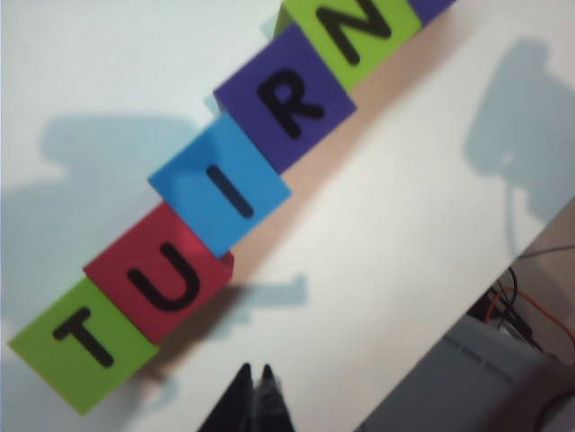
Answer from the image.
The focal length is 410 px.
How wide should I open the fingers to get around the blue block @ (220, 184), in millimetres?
49

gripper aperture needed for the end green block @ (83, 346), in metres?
0.049

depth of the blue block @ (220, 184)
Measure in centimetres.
19.7

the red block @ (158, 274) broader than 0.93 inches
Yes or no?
Yes

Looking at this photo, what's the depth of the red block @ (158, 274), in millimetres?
198

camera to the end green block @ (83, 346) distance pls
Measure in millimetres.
198

